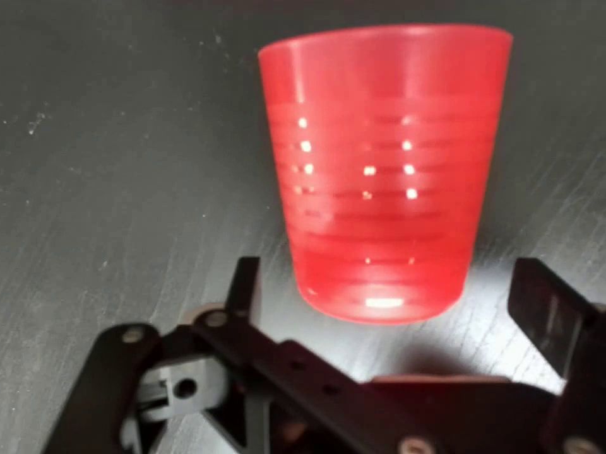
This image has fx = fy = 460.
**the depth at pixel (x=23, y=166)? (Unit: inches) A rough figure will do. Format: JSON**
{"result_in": 8}

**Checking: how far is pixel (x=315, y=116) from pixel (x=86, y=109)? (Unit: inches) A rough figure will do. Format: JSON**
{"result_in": 5}

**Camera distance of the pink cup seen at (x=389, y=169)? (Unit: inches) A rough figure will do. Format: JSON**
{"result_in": 5}

